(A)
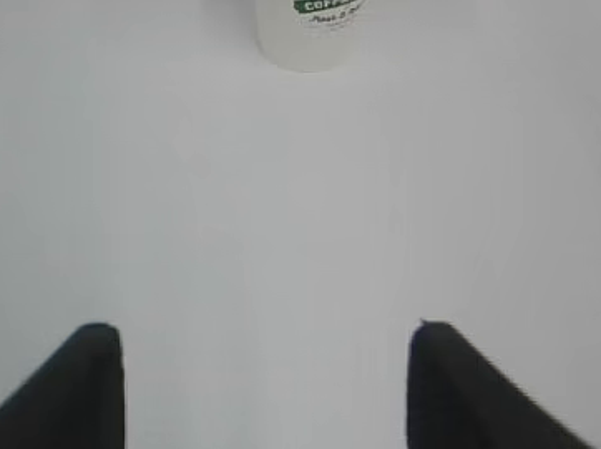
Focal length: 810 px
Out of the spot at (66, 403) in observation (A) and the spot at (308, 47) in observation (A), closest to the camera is the spot at (66, 403) in observation (A).
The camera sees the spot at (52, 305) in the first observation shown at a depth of 33.9 centimeters.
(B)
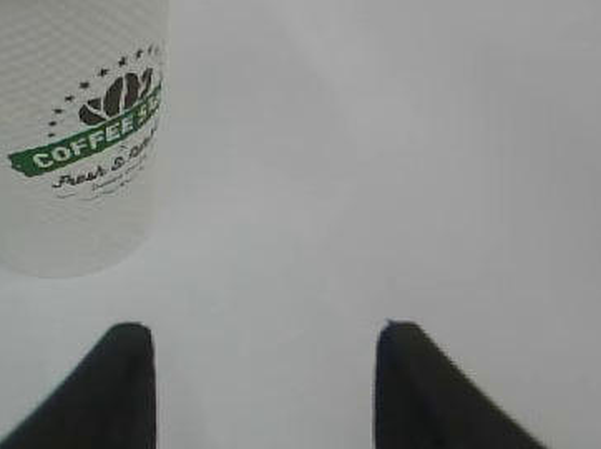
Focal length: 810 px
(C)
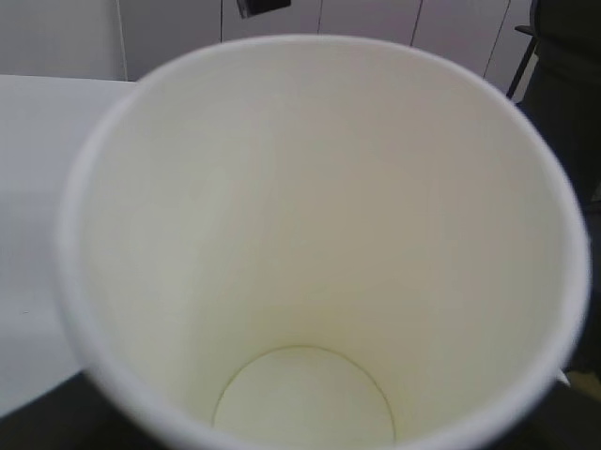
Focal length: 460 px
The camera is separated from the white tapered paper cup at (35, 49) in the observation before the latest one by 18.0 centimeters.
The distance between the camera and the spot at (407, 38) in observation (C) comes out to 113.6 centimeters.
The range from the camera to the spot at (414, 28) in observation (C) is 112.2 centimeters.
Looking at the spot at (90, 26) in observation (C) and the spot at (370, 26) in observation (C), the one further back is the spot at (370, 26) in observation (C).
